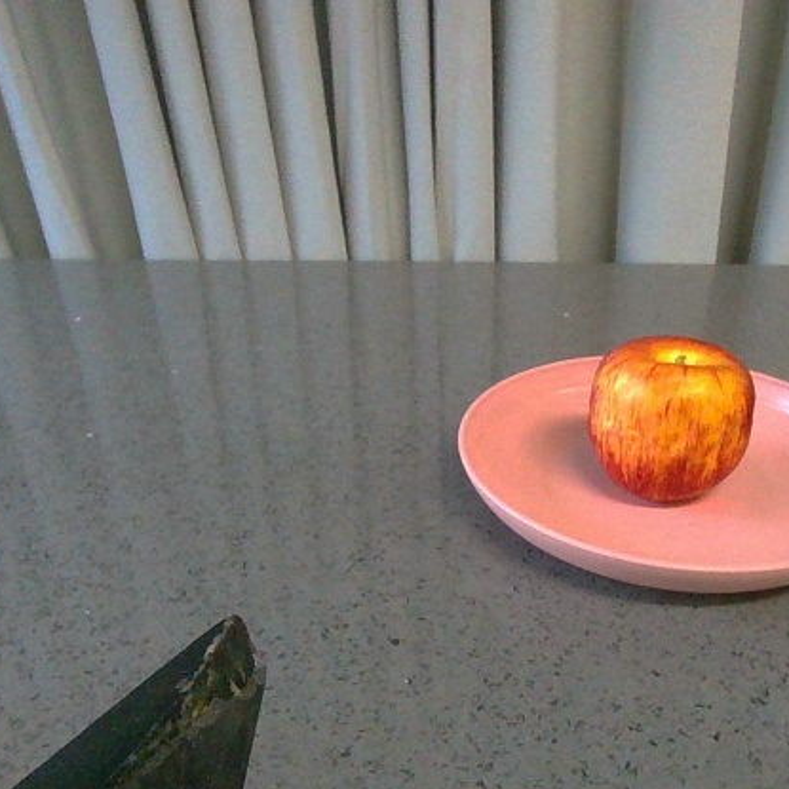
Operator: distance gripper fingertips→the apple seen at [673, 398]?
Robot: The apple seen at [673, 398] is 22 centimetres away.
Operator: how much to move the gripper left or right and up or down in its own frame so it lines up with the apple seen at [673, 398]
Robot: Move the gripper 6 centimetres right and 6 centimetres down.
